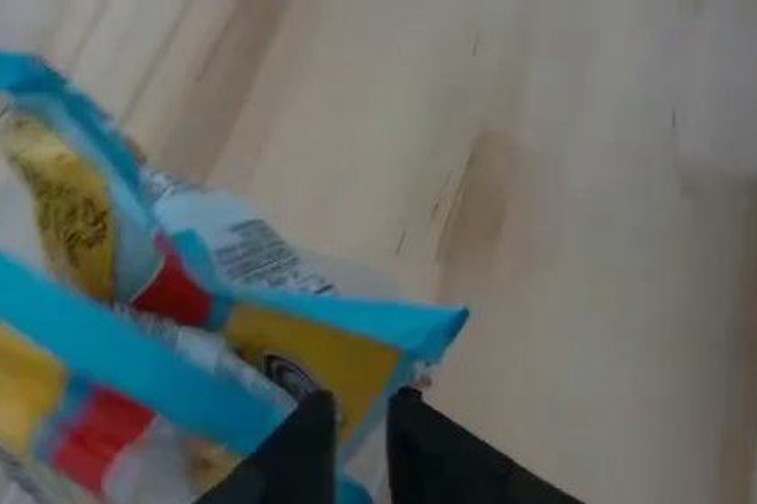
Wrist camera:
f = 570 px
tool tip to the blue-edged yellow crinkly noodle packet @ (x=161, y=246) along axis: 12 mm
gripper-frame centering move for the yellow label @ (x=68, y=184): 57 mm left and 43 mm up
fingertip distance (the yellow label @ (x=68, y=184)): 73 mm
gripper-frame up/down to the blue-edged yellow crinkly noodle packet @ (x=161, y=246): 32 mm up
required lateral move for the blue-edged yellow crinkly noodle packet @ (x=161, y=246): left
